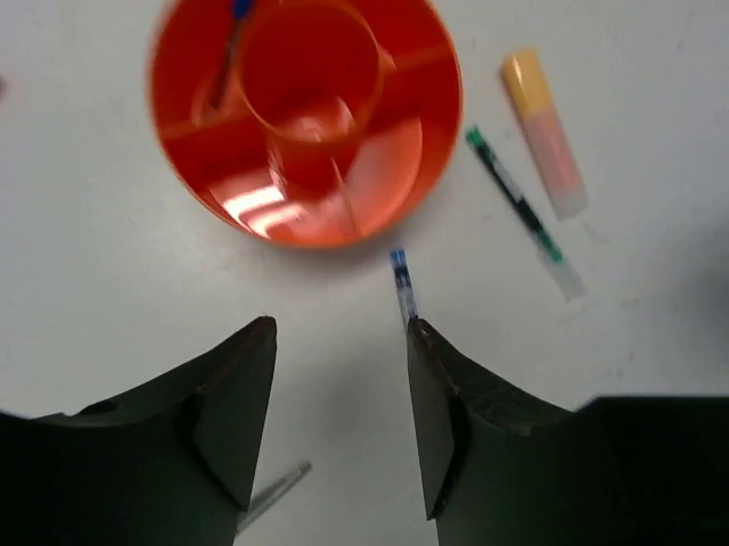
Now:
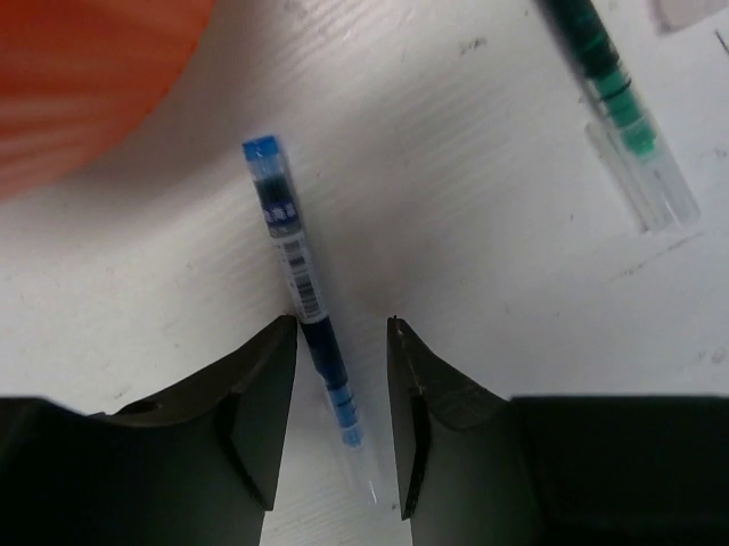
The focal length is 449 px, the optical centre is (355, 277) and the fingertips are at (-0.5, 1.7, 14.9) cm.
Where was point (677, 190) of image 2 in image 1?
[577, 280]
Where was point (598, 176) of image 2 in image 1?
[544, 276]
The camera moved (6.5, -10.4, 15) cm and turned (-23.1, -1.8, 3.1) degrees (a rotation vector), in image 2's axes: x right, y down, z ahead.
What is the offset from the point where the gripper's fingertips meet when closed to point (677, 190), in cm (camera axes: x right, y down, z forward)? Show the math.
Same point in image 1: (577, 280)
Lens distortion: small
With the camera's turn undone = (577, 280) rotated by (23.1, 1.8, -3.1) degrees = (611, 73)
Parallax in y = 73 - 190 = -117 px
Pixels from centre = 73 - 277 = -204 px
Depth = (focal length * move down - pixels from centre * move ahead) / parallax = (449 * (-10.4) - (-204) * 15) / (-117) = (-4669.6 - (-3060)) / (-117) = -1609.6 / (-117) = 13.8 cm
Right of the camera = (x - centre x) * depth / focal length = (677 - 355) * 13.8 / 449 = 9.9 cm
Down from the camera = (y - centre y) * depth / focal length = (190 - 277) * 13.8 / 449 = -2.7 cm
Offset = (right, down, depth) - fingertips = (9.9, -2.7, 13.8) - (-0.5, 1.7, 14.9) = (10.4, -4.4, -1.1) cm
Would closing now pinch that exact spot? no
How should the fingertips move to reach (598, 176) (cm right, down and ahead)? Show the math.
Same point in image 1: (544, 276)
Lens distortion: small
With the camera's turn undone = (544, 276) rotated by (23.1, 1.8, -3.1) degrees = (574, 70)
Parallax in y = 70 - 176 = -106 px
Pixels from centre = 70 - 277 = -207 px
Depth = (focal length * move down - pixels from centre * move ahead) / parallax = (449 * (-10.4) - (-207) * 15) / (-106) = (-4669.6 - (-3105)) / (-106) = -1564.6 / (-106) = 14.8 cm
Right of the camera = (x - centre x) * depth / focal length = (598 - 355) * 14.8 / 449 = 8.0 cm
Down from the camera = (y - centre y) * depth / focal length = (176 - 277) * 14.8 / 449 = -3.3 cm
Offset = (right, down, depth) - fingertips = (8.0, -3.3, 14.8) - (-0.5, 1.7, 14.9) = (8.5, -5.0, -0.1) cm
Would closing now pinch that exact spot? no
